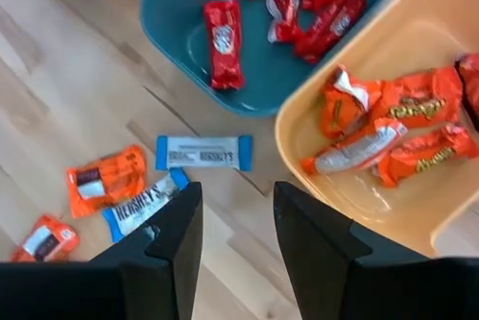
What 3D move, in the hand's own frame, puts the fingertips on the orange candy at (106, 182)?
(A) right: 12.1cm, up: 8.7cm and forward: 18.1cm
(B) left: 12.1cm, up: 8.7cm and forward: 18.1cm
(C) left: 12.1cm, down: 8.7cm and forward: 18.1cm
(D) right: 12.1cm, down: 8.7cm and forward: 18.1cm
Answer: (C) left: 12.1cm, down: 8.7cm and forward: 18.1cm
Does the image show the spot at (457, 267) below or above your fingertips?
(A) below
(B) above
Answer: (A) below
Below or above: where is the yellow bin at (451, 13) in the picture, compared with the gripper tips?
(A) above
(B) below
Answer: (A) above
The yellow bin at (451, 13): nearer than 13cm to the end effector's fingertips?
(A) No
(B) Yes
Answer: (A) No
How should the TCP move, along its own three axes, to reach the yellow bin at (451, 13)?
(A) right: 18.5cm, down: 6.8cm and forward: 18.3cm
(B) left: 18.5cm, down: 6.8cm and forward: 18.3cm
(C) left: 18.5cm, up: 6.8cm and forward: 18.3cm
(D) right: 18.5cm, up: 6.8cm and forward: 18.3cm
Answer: (D) right: 18.5cm, up: 6.8cm and forward: 18.3cm
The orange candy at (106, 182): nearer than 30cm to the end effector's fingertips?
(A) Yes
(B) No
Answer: (A) Yes
